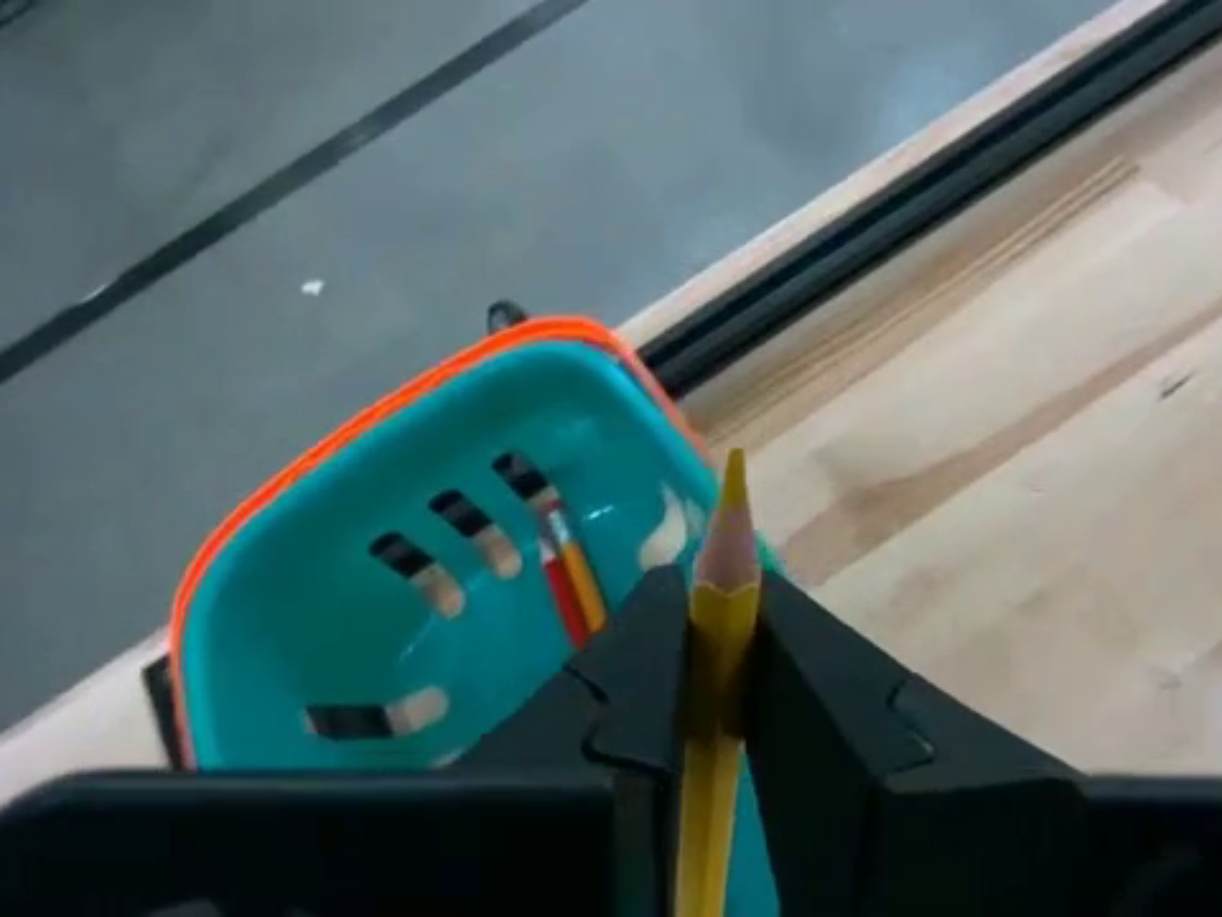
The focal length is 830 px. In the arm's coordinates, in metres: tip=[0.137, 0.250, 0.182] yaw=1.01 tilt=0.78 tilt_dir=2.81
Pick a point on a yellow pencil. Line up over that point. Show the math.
Yellow pencil: at (726, 587)
Spot straight below the gripper: (812, 740)
Offset right in the picture ≈ 0.003 m
Offset up in the picture ≈ -0.001 m
Picture right, in the arm's axes = (cos(yaw), sin(yaw)) = (cos(1.01), sin(1.01)) = (0.532, 0.847)
Picture up, in the arm's axes = (-sin(yaw), cos(yaw)) = (-0.847, 0.532)
Move = offset right × picture right + offset up × picture up = 0.003 × (0.532, 0.847) + (-0.001) × (-0.847, 0.532) = (0.002, 0.002) m
Goal = tip + move = (0.137, 0.250) + (0.002, 0.002) = (0.139, 0.252) m
Distance to move = √(0.002² + 0.002²) = 0.003 m
Lined up already (within 0.02 m)? 0.003 < 0.02, so yes
